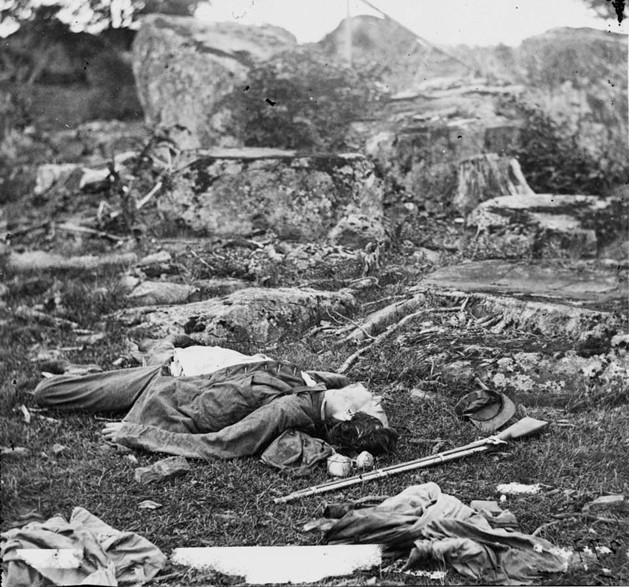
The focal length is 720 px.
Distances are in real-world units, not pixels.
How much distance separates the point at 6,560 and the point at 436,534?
2.41 m

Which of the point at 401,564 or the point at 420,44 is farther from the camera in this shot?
the point at 420,44

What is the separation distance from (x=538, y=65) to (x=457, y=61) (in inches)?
25.9

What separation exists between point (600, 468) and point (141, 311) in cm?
327

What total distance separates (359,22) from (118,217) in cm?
229

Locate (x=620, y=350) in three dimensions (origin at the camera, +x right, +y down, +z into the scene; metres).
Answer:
(2.15, 0.40, 5.07)

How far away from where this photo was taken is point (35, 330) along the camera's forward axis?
506 cm

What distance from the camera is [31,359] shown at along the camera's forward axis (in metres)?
4.96

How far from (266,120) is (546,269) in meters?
2.36

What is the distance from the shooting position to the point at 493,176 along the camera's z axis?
17.9 feet

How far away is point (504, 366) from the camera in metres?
4.94

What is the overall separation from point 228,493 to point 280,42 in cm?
324

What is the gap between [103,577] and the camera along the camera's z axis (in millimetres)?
3906

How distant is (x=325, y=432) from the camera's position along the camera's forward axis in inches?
178

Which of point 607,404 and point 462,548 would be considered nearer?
point 462,548

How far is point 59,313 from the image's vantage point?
5.16 meters

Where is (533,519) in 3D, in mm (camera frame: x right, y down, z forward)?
(1279, 1323, 4227)

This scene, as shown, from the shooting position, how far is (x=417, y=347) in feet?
16.5

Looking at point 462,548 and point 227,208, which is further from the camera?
point 227,208

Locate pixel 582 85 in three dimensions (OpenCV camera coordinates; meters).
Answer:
(2.06, -1.61, 5.57)

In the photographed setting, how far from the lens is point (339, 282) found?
5176 mm
